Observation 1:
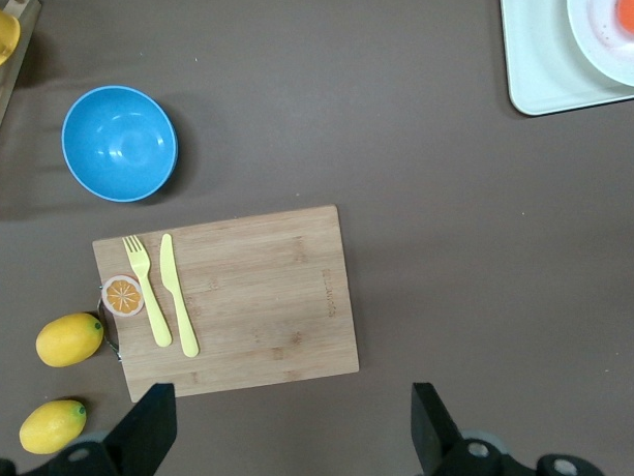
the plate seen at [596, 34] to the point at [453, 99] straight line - 19.6 cm
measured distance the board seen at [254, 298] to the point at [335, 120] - 26.0 cm
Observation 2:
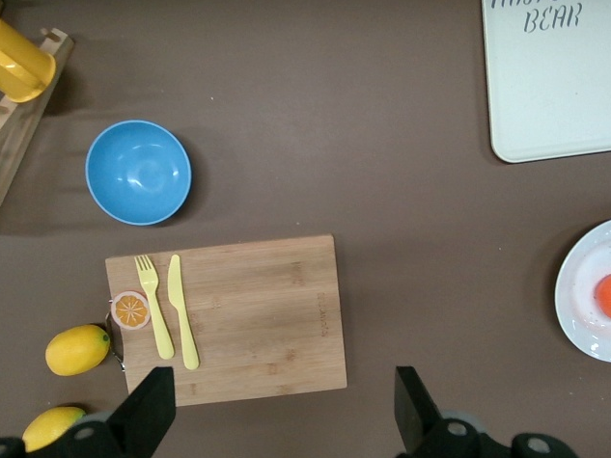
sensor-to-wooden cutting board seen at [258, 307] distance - 54.8 cm
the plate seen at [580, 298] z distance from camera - 56.5 cm
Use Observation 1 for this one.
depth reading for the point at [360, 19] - 50.3 cm
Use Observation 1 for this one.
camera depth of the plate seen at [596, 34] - 50.6 cm
